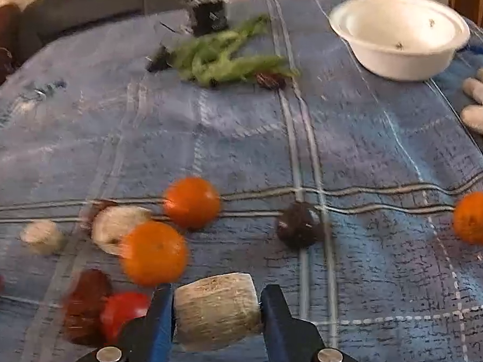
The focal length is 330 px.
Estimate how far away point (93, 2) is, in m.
1.184
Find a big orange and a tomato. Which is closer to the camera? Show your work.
Big orange: pixel (191, 200), depth ≈ 19.1 cm
Tomato: pixel (122, 307), depth ≈ 14.5 cm
Comparison: 14.5 < 19.1
Closer to the camera: tomato
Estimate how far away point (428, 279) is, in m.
0.143
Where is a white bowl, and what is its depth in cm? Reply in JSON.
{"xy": [403, 37], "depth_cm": 29.1}
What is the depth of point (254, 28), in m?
0.393
